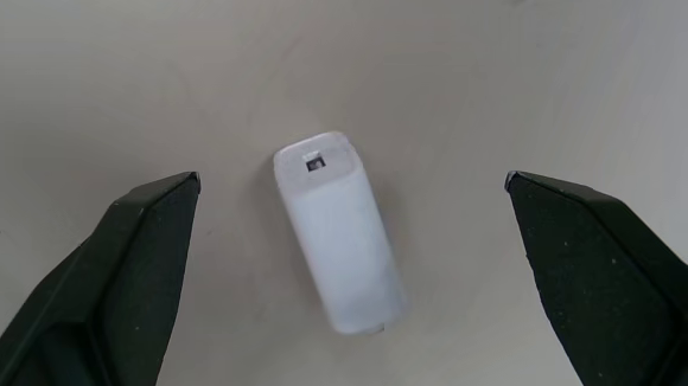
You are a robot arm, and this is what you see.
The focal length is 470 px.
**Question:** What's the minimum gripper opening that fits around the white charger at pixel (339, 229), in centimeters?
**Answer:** 2.1cm

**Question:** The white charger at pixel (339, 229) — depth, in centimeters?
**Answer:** 11.7cm

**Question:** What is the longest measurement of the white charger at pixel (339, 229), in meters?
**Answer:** 0.057m

